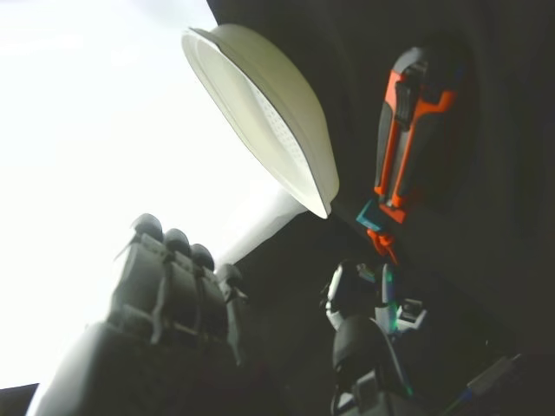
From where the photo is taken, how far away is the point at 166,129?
1.518ft

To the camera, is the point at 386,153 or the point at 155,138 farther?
the point at 155,138

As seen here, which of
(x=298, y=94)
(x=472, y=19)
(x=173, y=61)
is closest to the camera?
(x=472, y=19)

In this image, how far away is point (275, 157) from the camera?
49.8 cm

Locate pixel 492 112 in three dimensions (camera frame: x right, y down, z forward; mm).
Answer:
(96, -57, 133)

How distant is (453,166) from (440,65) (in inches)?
2.88

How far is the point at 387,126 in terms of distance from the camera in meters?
0.180

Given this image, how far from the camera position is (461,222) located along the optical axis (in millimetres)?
219

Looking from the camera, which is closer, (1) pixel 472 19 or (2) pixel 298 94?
(1) pixel 472 19

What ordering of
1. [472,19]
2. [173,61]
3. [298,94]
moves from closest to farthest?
[472,19] → [298,94] → [173,61]

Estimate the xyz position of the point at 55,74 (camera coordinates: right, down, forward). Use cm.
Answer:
(-28.6, -20.1, 35.9)

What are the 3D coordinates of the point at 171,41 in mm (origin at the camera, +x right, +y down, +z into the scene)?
(-145, -249, 370)

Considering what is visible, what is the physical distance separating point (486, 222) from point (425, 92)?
0.350 ft

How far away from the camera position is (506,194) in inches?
6.42

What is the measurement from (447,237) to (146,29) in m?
0.411

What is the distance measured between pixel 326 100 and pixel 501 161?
0.165m

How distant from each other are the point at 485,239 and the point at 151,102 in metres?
0.445

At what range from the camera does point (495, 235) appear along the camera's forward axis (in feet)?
0.651

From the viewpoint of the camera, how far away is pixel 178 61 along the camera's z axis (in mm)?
394

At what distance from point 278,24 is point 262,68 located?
3.8cm

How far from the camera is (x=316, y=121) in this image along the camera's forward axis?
0.895 feet

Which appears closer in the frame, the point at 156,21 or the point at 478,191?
the point at 478,191

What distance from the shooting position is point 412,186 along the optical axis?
0.683ft
